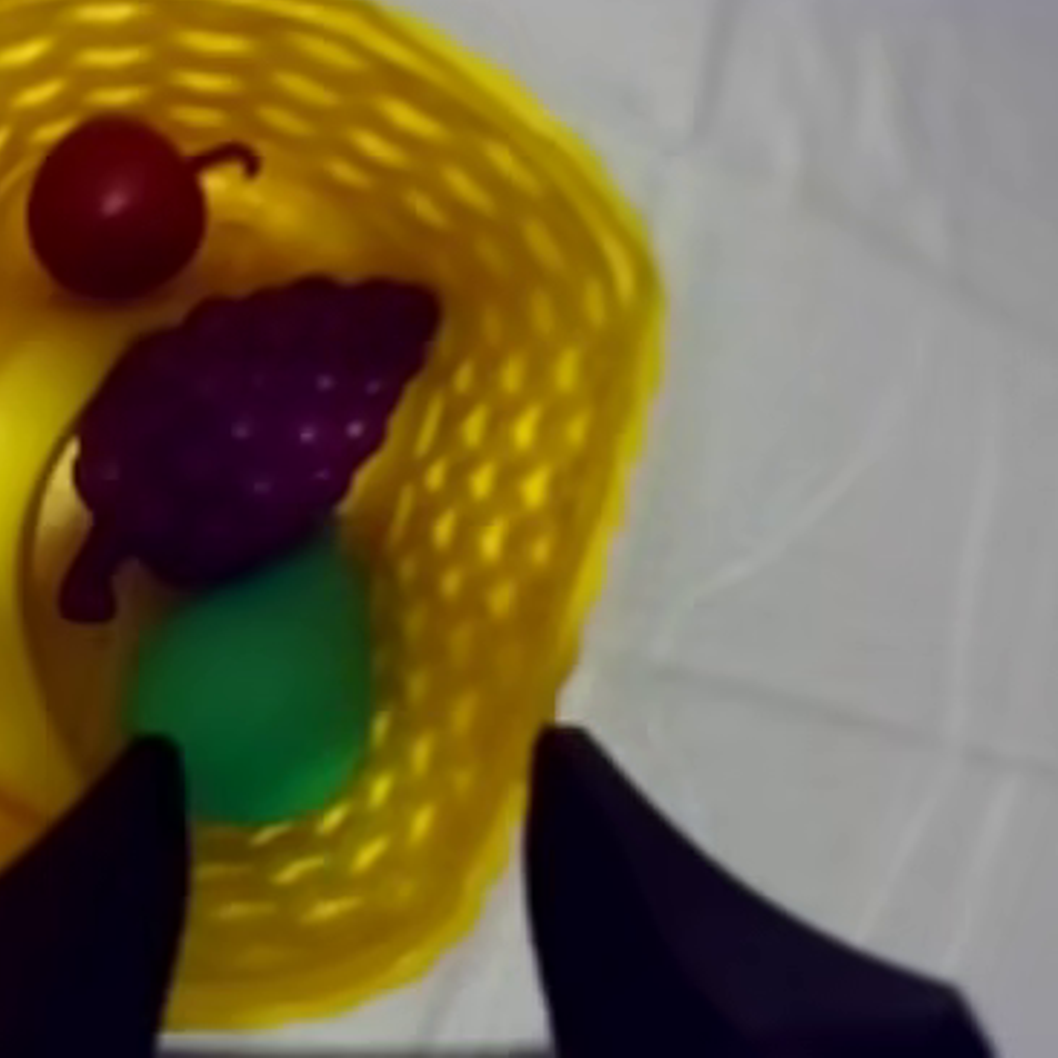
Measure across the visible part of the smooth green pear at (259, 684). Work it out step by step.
Actual size ~ 6.2 cm
Edges: (213, 589), (321, 810)
Apparent size = sqrt((321 - 213)**2 + (810 - 589)**2) = 246 px
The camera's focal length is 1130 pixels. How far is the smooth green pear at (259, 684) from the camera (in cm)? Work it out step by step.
Distance from the camera = focal length * actual size / apparent size = 1130 * 6.2 / 246 = 28.5 cm
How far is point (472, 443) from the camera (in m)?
0.296
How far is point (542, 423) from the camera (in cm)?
27.4
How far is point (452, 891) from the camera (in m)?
0.243
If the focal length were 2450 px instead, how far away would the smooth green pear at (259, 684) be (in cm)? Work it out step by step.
Distance from the camera = focal length * actual size / apparent size = 2450 * 6.2 / 246 = 61.7 cm
